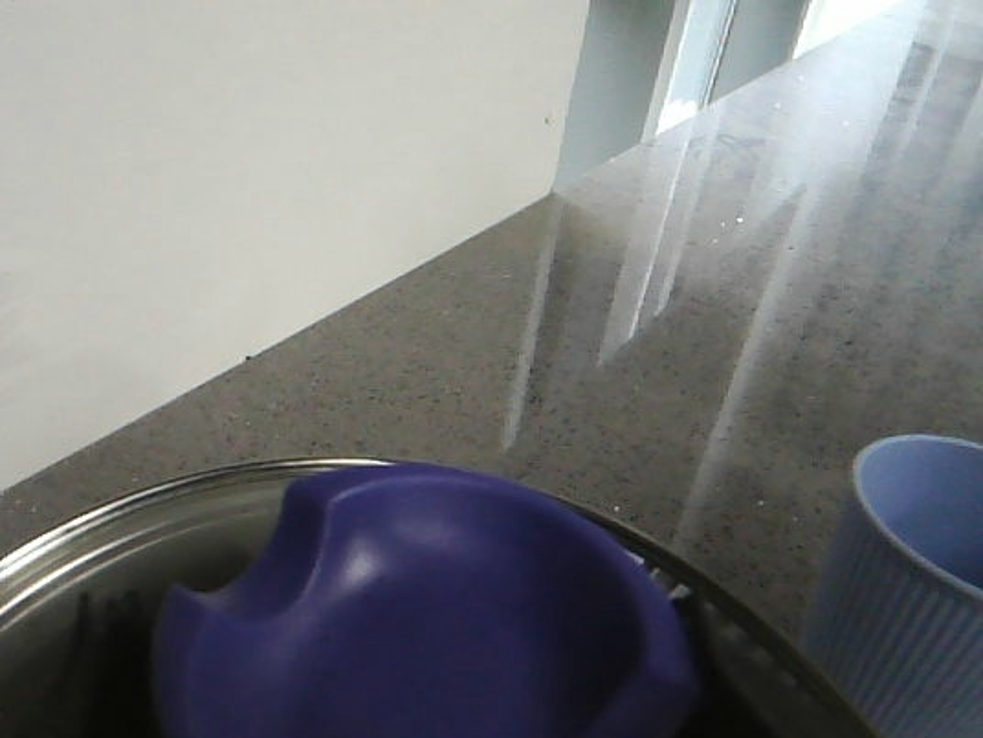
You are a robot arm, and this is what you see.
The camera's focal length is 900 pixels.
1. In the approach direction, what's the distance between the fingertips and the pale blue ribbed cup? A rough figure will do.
14 centimeters.
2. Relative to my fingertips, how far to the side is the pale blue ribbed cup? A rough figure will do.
15 centimeters right.
